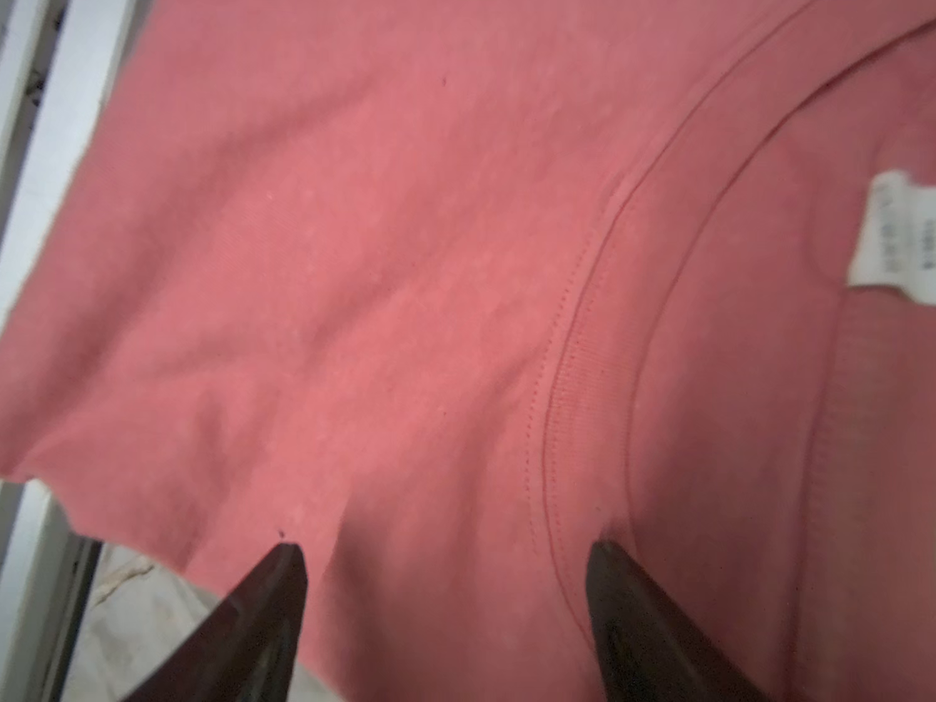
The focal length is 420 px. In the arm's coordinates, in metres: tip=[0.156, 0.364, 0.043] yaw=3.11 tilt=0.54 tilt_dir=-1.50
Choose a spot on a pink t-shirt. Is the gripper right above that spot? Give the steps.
Pink t-shirt: pixel (438, 312)
Spot straight below the gripper: (454, 538)
Error right in the picture ~ -0.005 m
Error up in the picture ~ 0.055 m
Picture right, in the arm's axes = (cos(yaw), sin(yaw)) = (cos(3.11), sin(3.11)) = (-1.000, 0.032)
Picture up, in the arm's axes = (-sin(yaw), cos(yaw)) = (-0.032, -1.000)
Move = error right * picture right + error up * picture up = -0.005 * (-1.000, 0.032) + 0.055 * (-0.032, -1.000) = (0.003, -0.055) m
New position = tip + move = (0.156, 0.364) + (0.003, -0.055) = (0.159, 0.309) m
Distance to move = sqrt(0.003**2 + (-0.055)**2) = 0.055 m
Lined up (within 0.02 m)? 0.055 >= 0.02, so no
